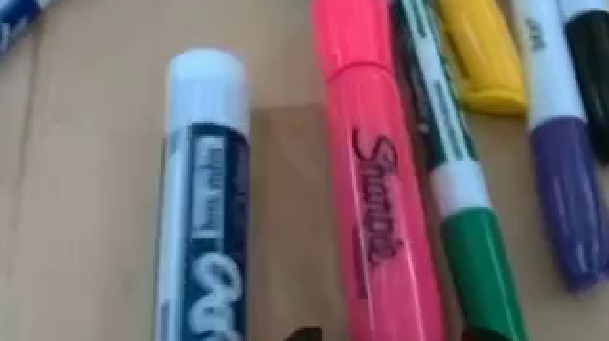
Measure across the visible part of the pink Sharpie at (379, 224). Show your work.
Physical size: about 1.6 cm
Endpoints: (338, 230), (424, 219)
Size in pixels = sqrt((424 - 338)^2 + (230 - 219)^2) = 87 px
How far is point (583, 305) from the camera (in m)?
0.128
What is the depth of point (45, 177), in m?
0.136
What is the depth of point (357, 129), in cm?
12.3
